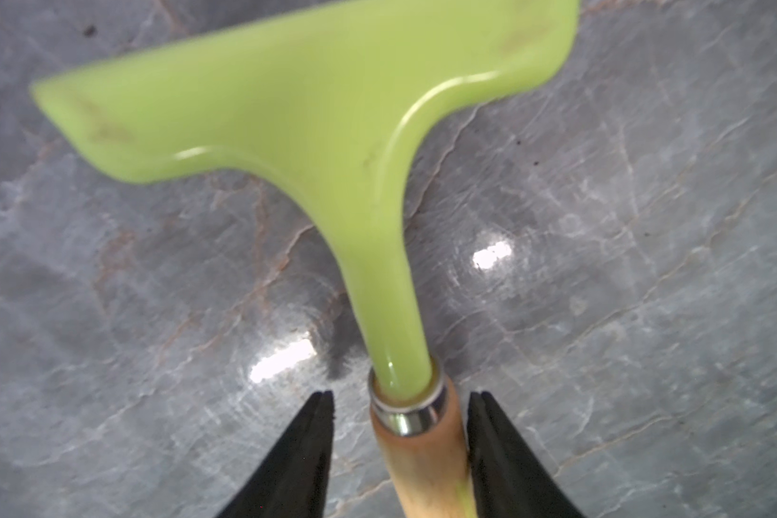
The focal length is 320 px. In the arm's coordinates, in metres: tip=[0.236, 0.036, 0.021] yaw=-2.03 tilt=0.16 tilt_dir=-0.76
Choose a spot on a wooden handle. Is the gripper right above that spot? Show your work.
Wooden handle: pixel (425, 468)
Spot straight below the gripper: (399, 413)
Error right in the picture ≈ 0.005 m
Error up in the picture ≈ 0.003 m
Picture right, in the arm's axes = (cos(yaw), sin(yaw)) = (cos(-2.03), sin(-2.03)) = (-0.443, -0.896)
Picture up, in the arm's axes = (-sin(yaw), cos(yaw)) = (0.896, -0.443)
Move = error right · picture right + error up · picture up = 0.005 · (-0.443, -0.896) + 0.003 · (0.896, -0.443) = (0.000, -0.006) m
Goal = tip + move = (0.236, 0.036) + (0.000, -0.006) = (0.236, 0.030) m
Distance to move = √(0.000² + (-0.006)²) = 0.006 m
Lined up (within 0.02 m)? 0.006 < 0.02, so yes
